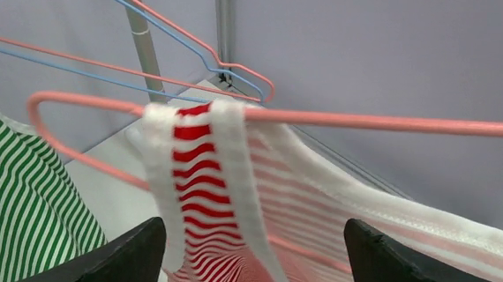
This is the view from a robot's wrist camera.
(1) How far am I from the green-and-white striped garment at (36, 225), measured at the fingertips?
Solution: about 388 mm
